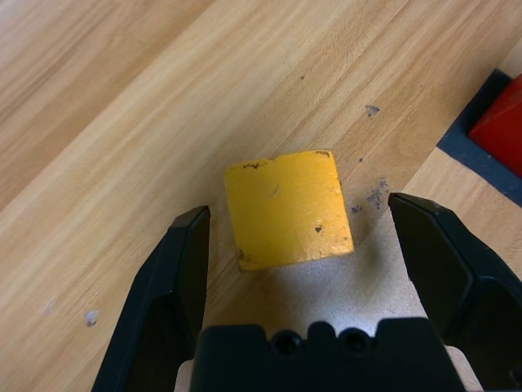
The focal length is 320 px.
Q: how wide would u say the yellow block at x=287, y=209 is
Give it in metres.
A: 0.038 m
